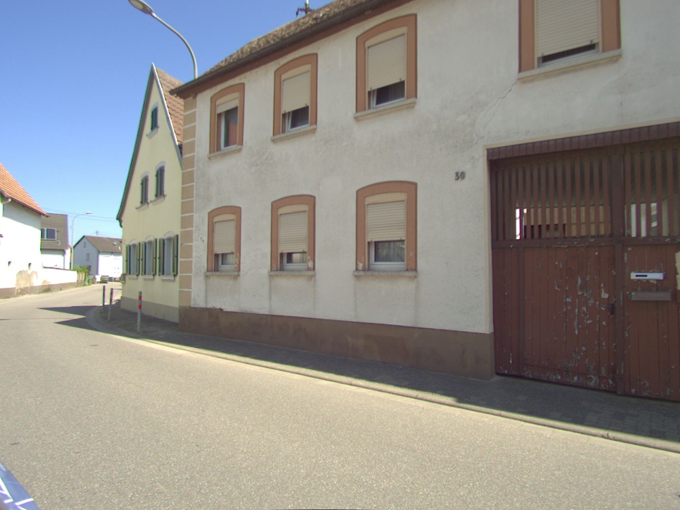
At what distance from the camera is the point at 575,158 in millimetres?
6486

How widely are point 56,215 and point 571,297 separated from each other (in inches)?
2581

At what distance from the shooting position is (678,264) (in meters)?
5.19

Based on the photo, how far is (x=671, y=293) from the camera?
5.14 meters

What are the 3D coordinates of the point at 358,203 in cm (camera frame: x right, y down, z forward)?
(31, -89, 752)

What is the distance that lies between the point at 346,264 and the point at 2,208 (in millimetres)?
24717

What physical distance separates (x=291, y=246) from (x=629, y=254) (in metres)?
5.49

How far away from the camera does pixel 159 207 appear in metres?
14.2

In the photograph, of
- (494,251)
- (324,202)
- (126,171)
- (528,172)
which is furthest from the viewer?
(126,171)

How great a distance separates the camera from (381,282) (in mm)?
7190

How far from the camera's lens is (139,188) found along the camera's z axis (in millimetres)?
16287

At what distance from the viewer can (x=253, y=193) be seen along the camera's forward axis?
357 inches

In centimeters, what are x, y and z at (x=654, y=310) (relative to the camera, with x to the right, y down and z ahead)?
(381, 65, 529)

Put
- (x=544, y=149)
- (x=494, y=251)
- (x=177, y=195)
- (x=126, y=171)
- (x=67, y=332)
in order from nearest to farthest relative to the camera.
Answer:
(x=544, y=149) < (x=494, y=251) < (x=67, y=332) < (x=177, y=195) < (x=126, y=171)

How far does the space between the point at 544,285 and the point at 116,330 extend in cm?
1029

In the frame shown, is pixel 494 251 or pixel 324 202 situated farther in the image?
pixel 324 202

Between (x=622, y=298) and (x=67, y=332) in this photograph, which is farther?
(x=67, y=332)

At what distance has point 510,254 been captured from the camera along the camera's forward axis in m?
6.36

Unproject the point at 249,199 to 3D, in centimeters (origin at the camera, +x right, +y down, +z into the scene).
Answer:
(-196, -117, 915)

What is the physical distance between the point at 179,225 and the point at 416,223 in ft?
27.3

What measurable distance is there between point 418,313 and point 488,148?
264 cm

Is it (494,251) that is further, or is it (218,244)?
(218,244)

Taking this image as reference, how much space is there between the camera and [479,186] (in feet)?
20.7
